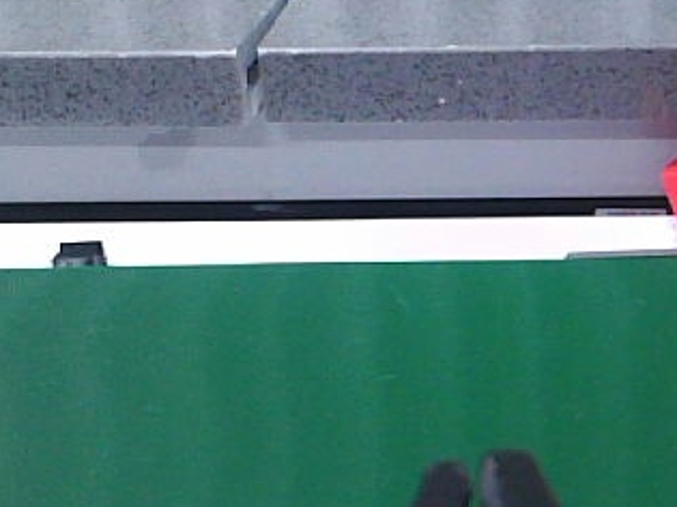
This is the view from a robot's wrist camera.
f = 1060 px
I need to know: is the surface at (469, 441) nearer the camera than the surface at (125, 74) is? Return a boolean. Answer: True
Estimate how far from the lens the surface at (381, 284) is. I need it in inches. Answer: About 14.5 inches
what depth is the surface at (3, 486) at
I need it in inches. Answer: About 11.6 inches
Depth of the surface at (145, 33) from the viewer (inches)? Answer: About 22.1 inches
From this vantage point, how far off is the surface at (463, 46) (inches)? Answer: About 20.3 inches
